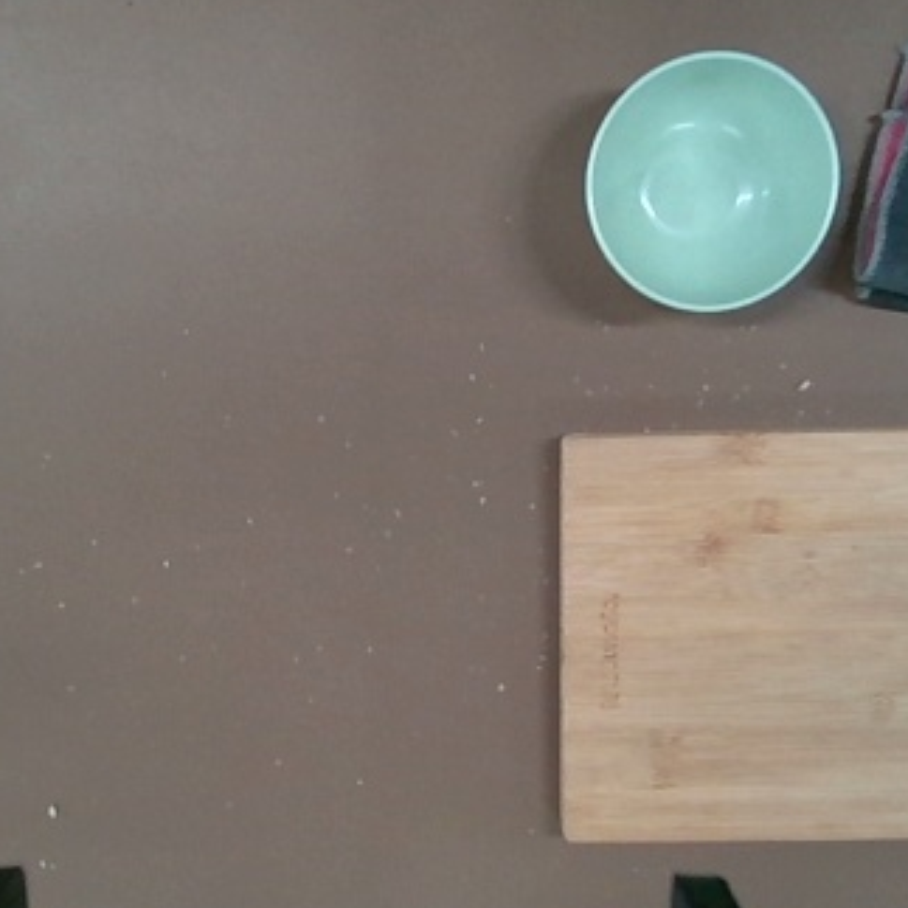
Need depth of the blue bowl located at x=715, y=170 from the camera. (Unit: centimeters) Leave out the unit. 55.1
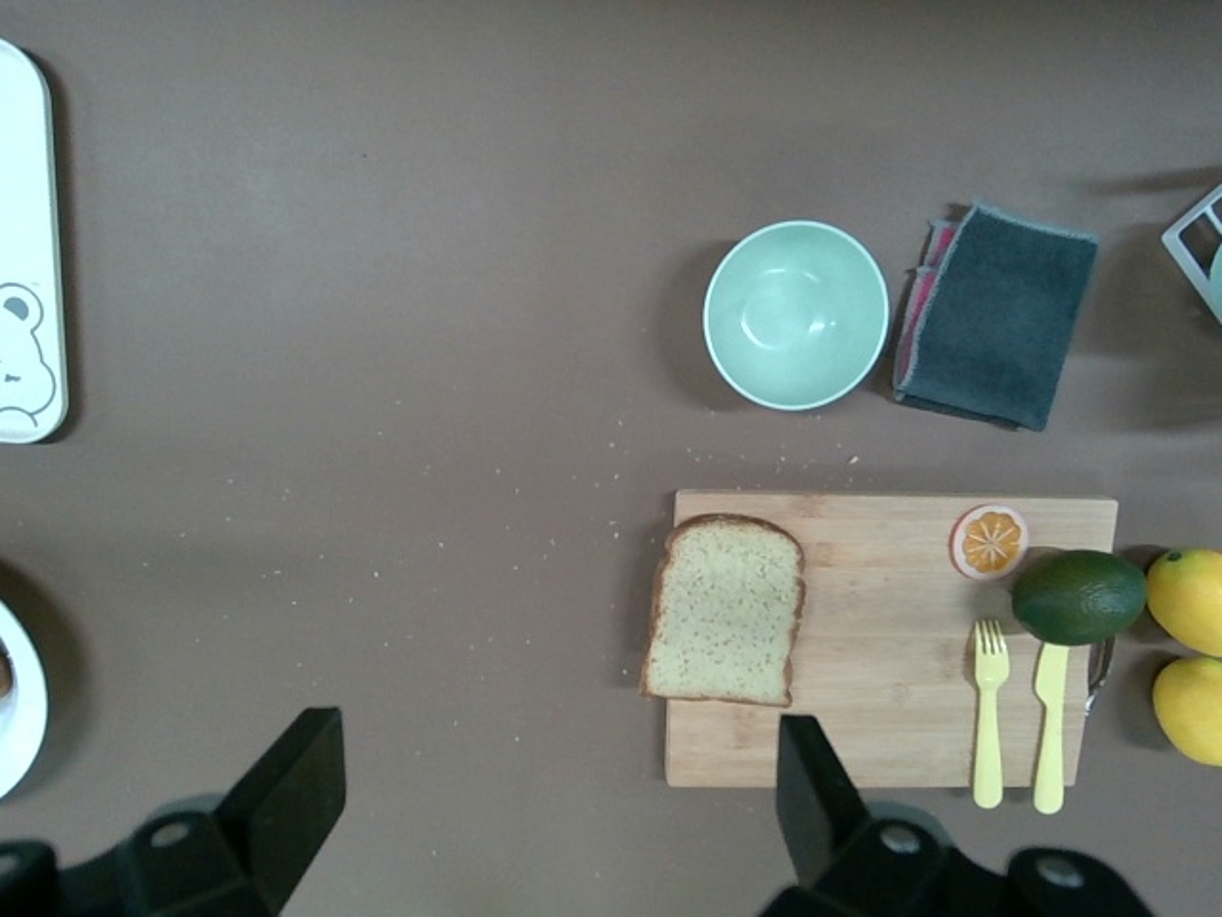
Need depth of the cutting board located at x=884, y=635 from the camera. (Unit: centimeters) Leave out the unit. 56.0
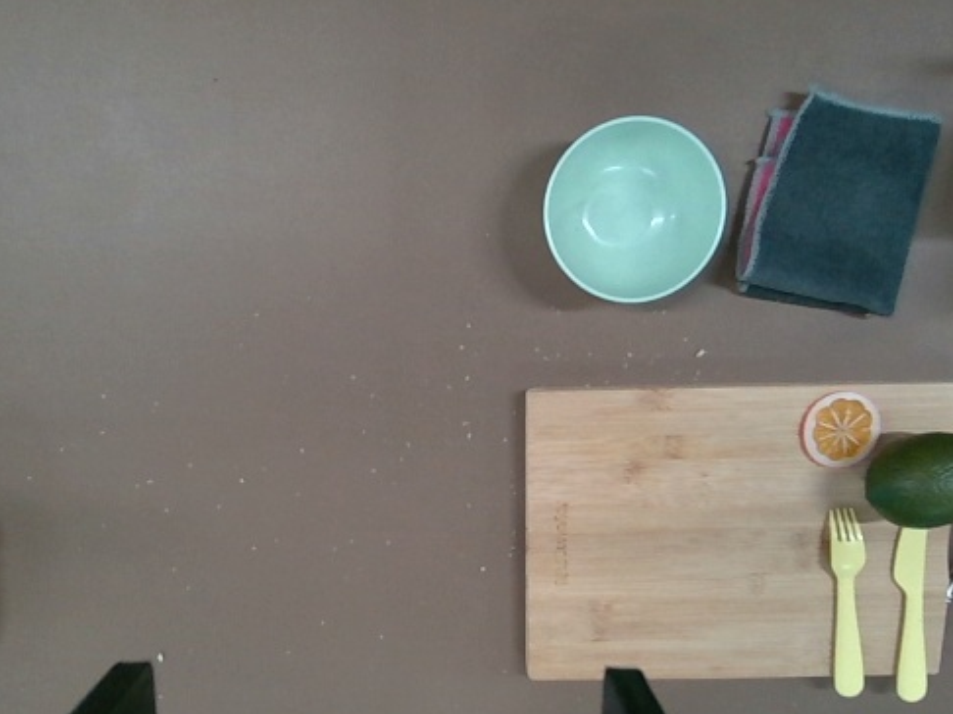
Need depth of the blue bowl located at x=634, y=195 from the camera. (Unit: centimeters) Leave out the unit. 53.4
